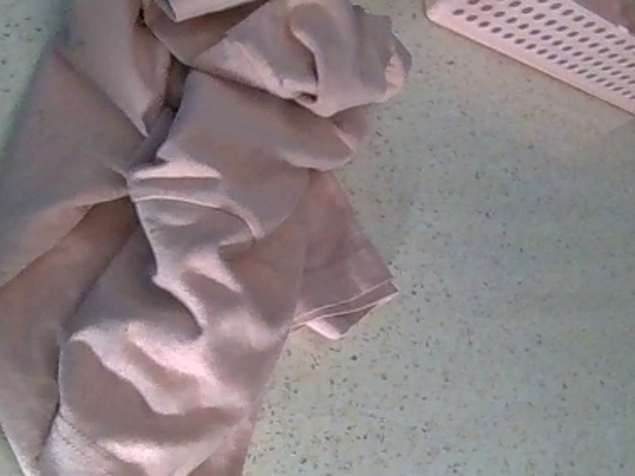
> what depth is the surface at 503,190 at
Report lengths in centimetres. No need to be exact.
~52 cm
> what depth is the surface at 223,27 at
Report lengths in centimetres. No need to be exact.
~33 cm
> what depth is the surface at 508,475 at
Report lengths in centimetres. No need to be exact.
~43 cm
